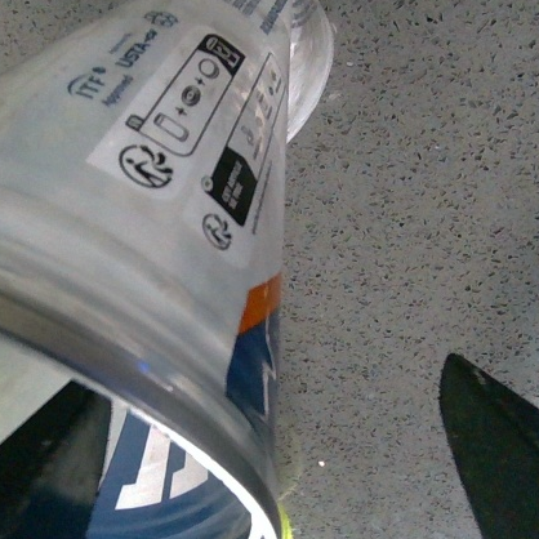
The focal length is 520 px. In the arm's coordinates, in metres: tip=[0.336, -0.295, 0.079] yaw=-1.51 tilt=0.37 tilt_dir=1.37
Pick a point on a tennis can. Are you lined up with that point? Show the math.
Tennis can: pixel (133, 196)
Going straight down, the gripper lands at: (360, 181)
Gap right in the picture ≈ -0.017 m
Gap up in the picture ≈ 0.040 m (measured in the arm's xy plane; from this camera angle, the point appears below the landing spot)
Picture right, in the arm's axes = (cos(yaw), sin(yaw)) = (cos(-1.51), sin(-1.51)) = (0.061, -0.998)
Picture up, in the arm's axes = (-sin(yaw), cos(yaw)) = (0.998, 0.061)
Move = gap right * picture right + gap up * picture up = -0.017 * (0.061, -0.998) + 0.040 * (0.998, 0.061) = (0.039, 0.019) m
New position = tip + move = (0.336, -0.295) + (0.039, 0.019) = (0.375, -0.276) m
Length of the move = sqrt(0.039^2 + 0.019^2) = 0.043 m
Lined up (within 0.02 m)? 0.043 >= 0.02, so no
